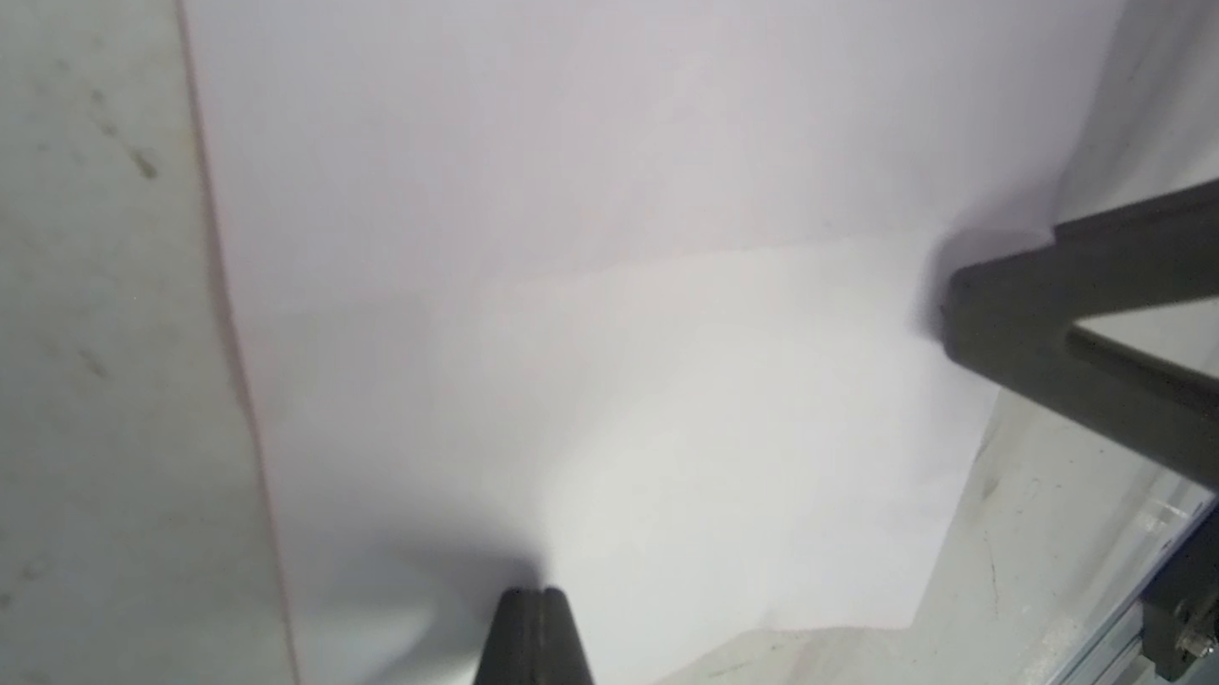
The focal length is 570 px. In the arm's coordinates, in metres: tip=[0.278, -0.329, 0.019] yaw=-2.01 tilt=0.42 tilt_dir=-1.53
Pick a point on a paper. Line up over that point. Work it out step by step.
Paper: at (627, 72)
Spot straight below the gripper: (529, 605)
Gap right in the picture ≈ 0.012 m
Gap up in the picture ≈ 0.081 m
Picture right, in the arm's axes = (cos(yaw), sin(yaw)) = (cos(-2.01), sin(-2.01)) = (-0.425, -0.905)
Picture up, in the arm's axes = (-sin(yaw), cos(yaw)) = (0.905, -0.425)
Move = gap right · picture right + gap up · picture up = 0.012 · (-0.425, -0.905) + 0.081 · (0.905, -0.425) = (0.068, -0.045) m
Goal = tip + move = (0.278, -0.329) + (0.068, -0.045) = (0.346, -0.374) m
Length of the move = √(0.068² + (-0.045)²) = 0.082 m
Lined up before the move (within 0.02 m)? 0.082 ≥ 0.02, so no
